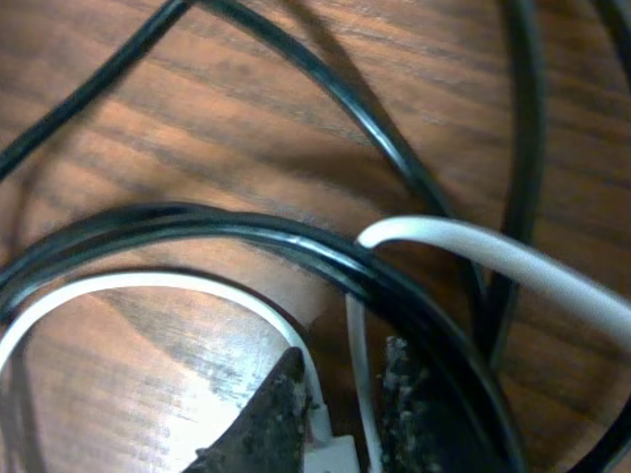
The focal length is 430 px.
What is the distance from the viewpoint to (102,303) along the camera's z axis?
0.370ft

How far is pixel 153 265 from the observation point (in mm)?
111

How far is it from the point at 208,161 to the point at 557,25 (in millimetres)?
88

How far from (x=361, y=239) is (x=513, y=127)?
0.141 ft

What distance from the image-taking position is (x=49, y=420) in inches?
4.51

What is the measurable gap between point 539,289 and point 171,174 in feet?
0.30

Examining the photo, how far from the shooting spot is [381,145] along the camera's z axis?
100mm

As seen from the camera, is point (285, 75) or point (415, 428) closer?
point (415, 428)

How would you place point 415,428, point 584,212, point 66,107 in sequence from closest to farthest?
1. point 415,428
2. point 584,212
3. point 66,107

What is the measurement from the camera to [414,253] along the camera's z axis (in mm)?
99

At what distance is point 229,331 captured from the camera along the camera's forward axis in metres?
0.11

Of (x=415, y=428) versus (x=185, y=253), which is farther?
(x=185, y=253)

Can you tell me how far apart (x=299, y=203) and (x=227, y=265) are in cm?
2.4

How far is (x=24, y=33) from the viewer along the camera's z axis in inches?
4.69

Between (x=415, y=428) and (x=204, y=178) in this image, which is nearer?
(x=415, y=428)

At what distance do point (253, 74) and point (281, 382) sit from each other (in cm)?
7.3

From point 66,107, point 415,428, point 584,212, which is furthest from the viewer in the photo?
point 66,107

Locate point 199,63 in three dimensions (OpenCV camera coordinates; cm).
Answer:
(-2.9, -4.4, 11.0)

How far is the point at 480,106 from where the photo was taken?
0.317 feet

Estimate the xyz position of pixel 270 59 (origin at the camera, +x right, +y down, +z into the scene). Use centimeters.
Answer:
(-1.1, -4.4, 10.6)

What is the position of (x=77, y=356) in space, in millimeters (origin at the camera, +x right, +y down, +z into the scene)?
(-62, 31, 114)

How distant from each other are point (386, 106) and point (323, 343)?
5.8 centimetres

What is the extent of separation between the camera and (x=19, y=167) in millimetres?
118
